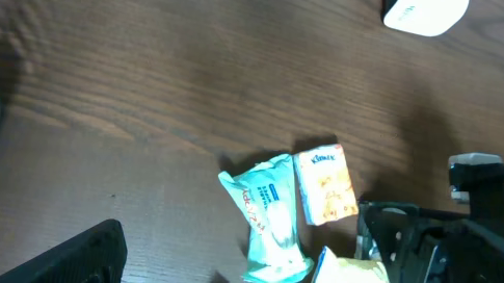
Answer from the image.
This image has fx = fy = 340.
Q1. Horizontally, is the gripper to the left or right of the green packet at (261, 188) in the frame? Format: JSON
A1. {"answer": "right"}

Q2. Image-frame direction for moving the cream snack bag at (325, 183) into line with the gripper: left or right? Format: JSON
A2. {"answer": "left"}

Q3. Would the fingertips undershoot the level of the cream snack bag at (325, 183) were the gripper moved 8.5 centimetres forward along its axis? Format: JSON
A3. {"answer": true}

